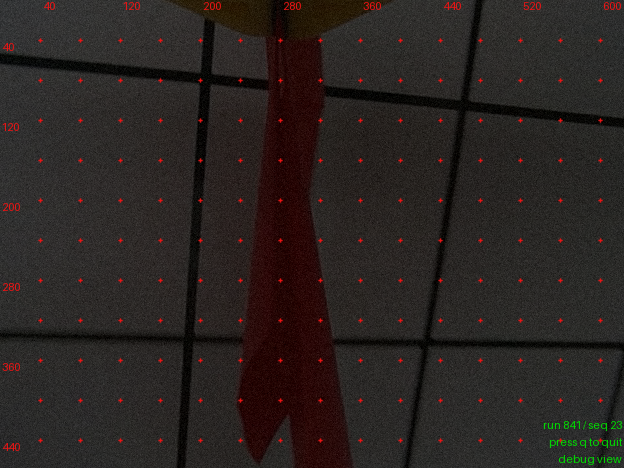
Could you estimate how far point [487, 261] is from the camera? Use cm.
22.5
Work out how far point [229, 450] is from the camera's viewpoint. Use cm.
22.3
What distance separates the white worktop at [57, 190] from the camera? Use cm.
18.1
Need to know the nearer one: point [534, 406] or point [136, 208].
point [136, 208]
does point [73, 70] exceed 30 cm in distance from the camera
nope
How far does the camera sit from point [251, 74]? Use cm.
18.6
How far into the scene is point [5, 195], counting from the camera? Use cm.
17.8
